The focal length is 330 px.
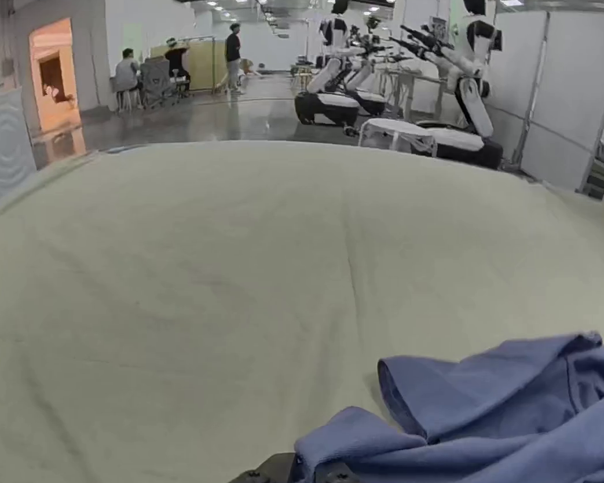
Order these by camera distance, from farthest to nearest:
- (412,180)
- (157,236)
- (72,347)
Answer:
(412,180) > (157,236) > (72,347)

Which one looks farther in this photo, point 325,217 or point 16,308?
point 325,217

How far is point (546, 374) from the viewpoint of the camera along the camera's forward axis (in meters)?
0.181

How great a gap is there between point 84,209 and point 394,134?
1243 millimetres

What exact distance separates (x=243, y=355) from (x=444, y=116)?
530.9 cm

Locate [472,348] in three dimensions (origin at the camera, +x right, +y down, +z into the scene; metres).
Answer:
(0.160, 0.094, 0.269)

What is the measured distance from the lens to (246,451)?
178 millimetres

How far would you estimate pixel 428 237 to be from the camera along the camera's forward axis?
0.455 meters

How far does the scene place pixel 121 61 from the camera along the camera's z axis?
218.81 inches

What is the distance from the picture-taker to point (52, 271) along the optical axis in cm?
34.7

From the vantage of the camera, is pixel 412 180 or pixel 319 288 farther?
pixel 412 180

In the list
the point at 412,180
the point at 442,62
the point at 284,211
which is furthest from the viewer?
the point at 442,62

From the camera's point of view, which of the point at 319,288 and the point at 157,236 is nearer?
the point at 319,288

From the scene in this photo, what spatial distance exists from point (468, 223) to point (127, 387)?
54.0 cm

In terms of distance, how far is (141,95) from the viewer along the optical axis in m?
5.645

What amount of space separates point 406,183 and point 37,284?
0.663 m

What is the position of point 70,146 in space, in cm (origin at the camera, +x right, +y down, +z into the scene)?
(-309.4, -147.3, 373.9)

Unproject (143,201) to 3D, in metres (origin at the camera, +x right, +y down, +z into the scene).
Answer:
(-0.268, -0.078, 0.527)

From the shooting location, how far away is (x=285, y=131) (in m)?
3.583

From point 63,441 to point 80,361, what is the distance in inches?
3.08

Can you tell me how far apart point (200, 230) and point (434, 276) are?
1.002 feet

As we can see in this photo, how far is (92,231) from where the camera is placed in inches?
17.14

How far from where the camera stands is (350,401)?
0.710ft
